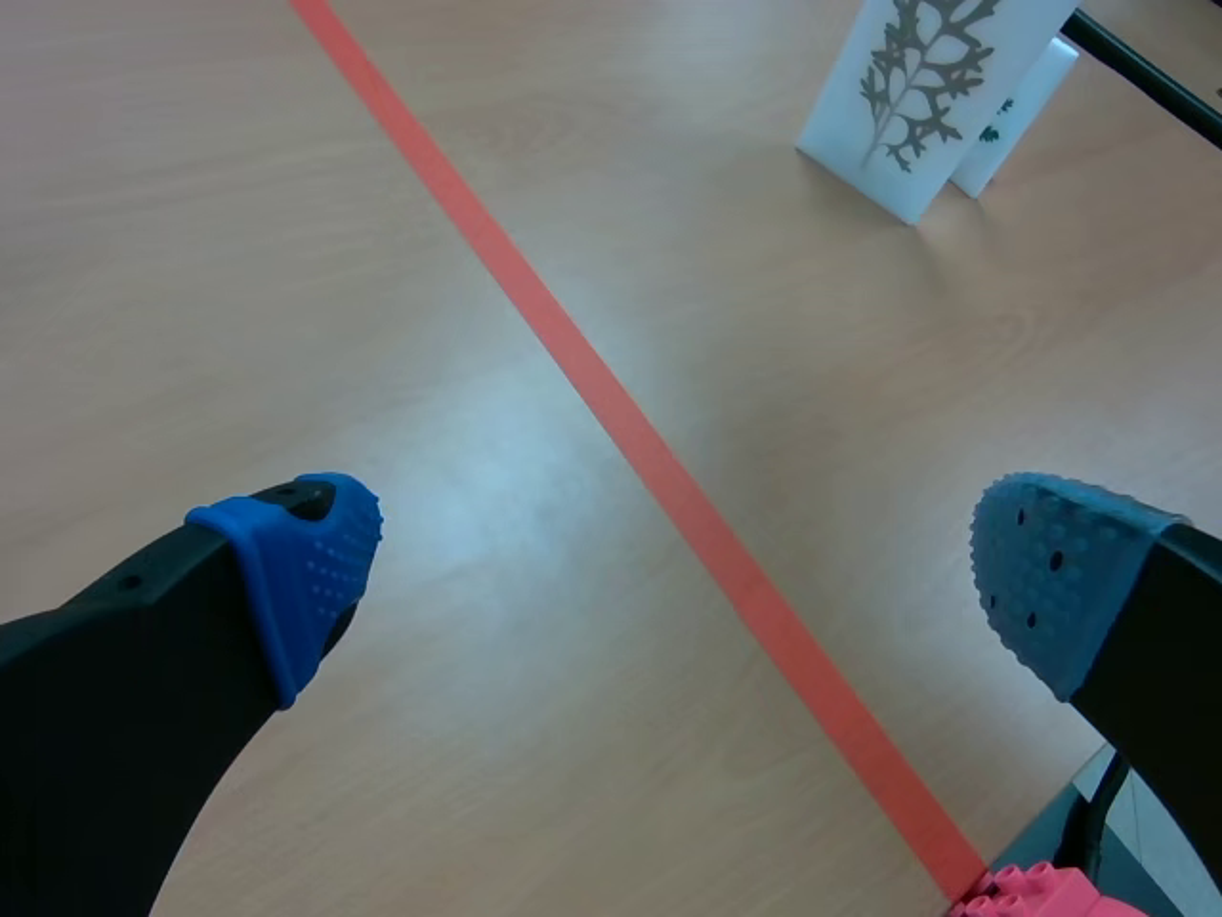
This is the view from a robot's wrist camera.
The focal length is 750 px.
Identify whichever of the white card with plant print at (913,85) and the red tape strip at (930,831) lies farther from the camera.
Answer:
the white card with plant print
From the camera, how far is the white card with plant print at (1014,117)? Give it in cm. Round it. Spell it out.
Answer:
forty-four centimetres
